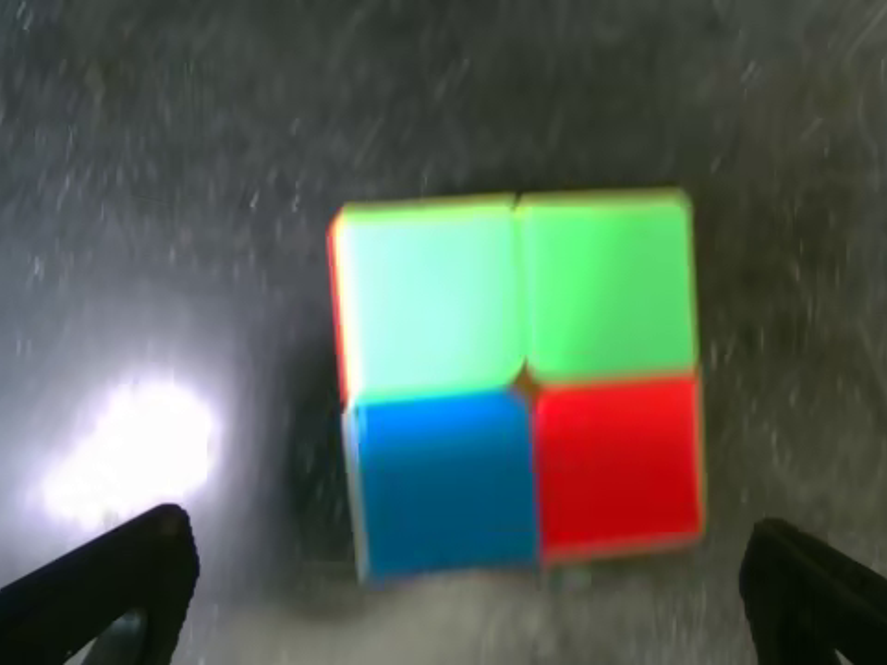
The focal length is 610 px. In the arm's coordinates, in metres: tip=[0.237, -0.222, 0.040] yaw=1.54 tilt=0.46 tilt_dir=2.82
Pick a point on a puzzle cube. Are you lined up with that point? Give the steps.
Puzzle cube: at (518, 377)
Spot straight below the gripper: (471, 524)
Gap right in the image ≈ 0.003 m
Gap up in the image ≈ 0.026 m
Image right, in the arm's axes = (cos(yaw), sin(yaw)) = (cos(1.54), sin(1.54)) = (0.031, 1.000)
Image up, in the arm's axes = (-sin(yaw), cos(yaw)) = (-1.000, 0.031)
Move = gap right · image right + gap up · image up = 0.003 · (0.031, 1.000) + 0.026 · (-1.000, 0.031) = (-0.026, 0.004) m
New position = tip + move = (0.237, -0.222) + (-0.026, 0.004) = (0.211, -0.218) m
Length of the move = √((-0.026)² + 0.004²) = 0.026 m
Lined up (within 0.02 m)? 0.026 ≥ 0.02, so no
